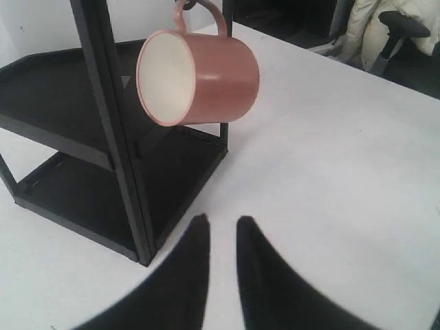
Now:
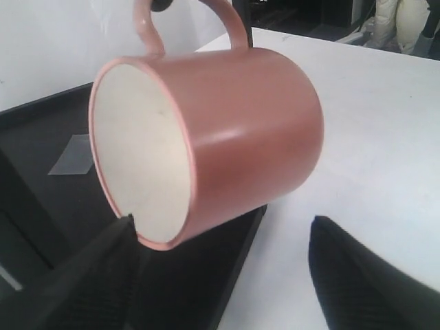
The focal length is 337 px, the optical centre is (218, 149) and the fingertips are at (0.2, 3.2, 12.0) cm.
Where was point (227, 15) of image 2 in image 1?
[216, 13]
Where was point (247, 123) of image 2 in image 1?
[222, 74]
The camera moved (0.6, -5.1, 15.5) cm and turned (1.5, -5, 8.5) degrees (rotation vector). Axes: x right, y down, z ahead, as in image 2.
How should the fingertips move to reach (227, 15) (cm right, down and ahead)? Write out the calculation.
Match in image 1: (216, 13)
Lens distortion: small, but the shift is too small to rely on once the turn is undone
Depth by eye ≈ 17.0 cm
Right of the camera = (x - centre x) * depth / focal length = (227 - 218) * 17.0 / 337 = 0.5 cm
Down from the camera = (y - centre y) * depth / focal length = (15 - 149) * 17.0 / 337 = -6.8 cm
Offset = (right, down, depth) - fingertips = (0.5, -6.8, 17.0) - (0.2, 3.2, 12.0) = (0.3, -10.0, 5.0) cm
Between the fingers? no
